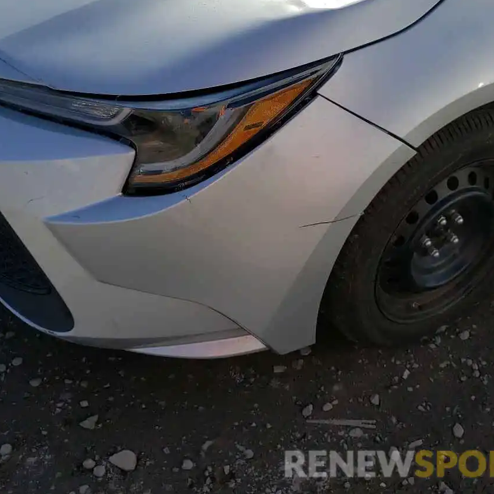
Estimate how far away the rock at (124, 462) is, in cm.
195.9
